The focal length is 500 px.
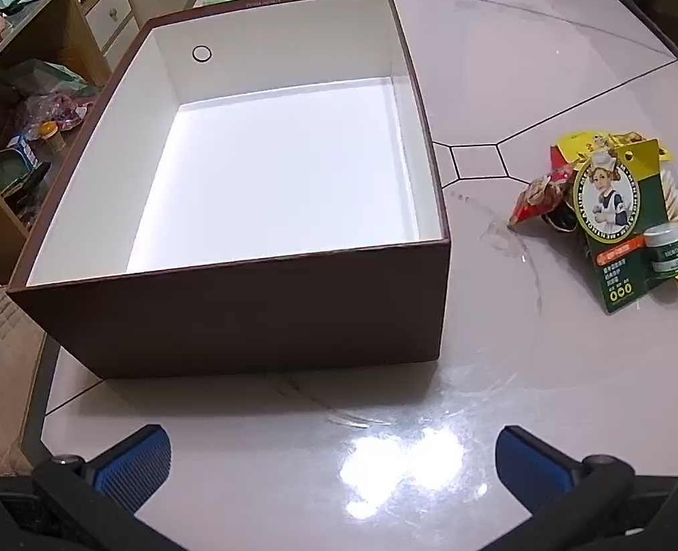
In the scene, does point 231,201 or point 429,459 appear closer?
point 429,459

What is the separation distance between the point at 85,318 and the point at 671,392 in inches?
15.10

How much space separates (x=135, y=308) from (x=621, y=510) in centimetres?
24.5

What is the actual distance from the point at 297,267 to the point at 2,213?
2.768 ft

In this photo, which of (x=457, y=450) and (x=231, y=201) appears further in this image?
(x=231, y=201)

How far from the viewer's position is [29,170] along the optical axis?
905 mm

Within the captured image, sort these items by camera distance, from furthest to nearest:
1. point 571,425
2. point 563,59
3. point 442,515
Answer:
point 563,59 > point 571,425 > point 442,515

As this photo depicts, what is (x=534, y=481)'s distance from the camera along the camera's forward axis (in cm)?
10.8

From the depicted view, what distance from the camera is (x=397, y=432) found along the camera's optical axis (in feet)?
0.961

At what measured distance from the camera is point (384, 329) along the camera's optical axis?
27.9 cm

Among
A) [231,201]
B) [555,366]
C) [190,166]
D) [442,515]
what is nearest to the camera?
[442,515]

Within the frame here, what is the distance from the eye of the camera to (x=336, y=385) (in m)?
0.315

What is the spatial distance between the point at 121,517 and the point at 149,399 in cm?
27.3

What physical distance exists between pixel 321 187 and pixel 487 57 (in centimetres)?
28.9

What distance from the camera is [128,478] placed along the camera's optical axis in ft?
0.345

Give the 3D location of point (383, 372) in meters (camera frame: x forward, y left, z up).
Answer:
(0.317, -0.028, -0.062)

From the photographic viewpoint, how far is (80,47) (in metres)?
1.095

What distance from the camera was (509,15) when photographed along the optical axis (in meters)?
0.607

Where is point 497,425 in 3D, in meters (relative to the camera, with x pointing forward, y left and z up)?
(0.288, -0.098, -0.092)

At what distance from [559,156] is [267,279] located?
0.995 feet

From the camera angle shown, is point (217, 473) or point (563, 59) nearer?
point (217, 473)

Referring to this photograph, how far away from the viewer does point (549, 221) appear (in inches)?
13.88

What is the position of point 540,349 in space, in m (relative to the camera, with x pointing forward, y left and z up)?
(0.315, -0.136, -0.048)
